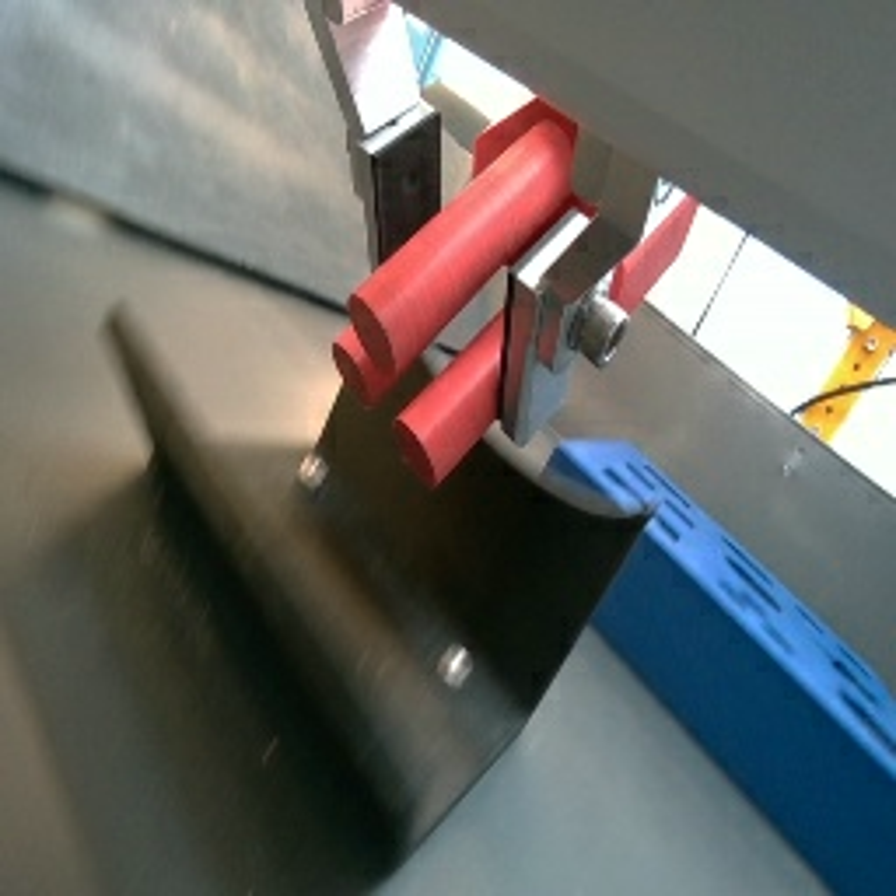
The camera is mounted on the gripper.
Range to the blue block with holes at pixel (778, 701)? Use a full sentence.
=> The distance from the camera to the blue block with holes at pixel (778, 701) comes out to 9.9 inches.
